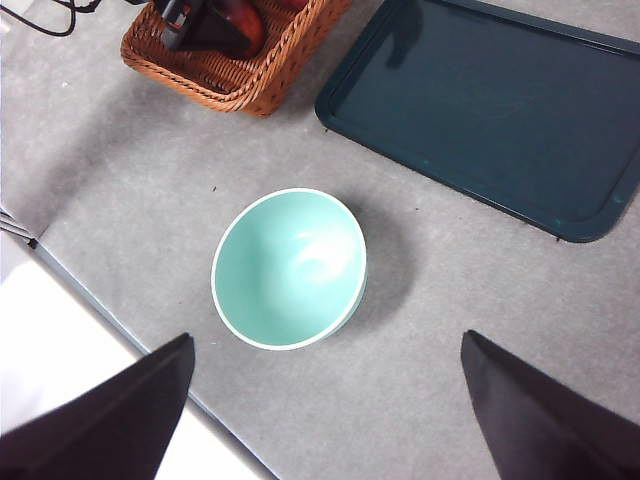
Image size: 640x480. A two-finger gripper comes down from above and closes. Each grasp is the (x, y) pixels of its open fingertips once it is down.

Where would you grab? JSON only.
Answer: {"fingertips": [[249, 354], [288, 293]]}

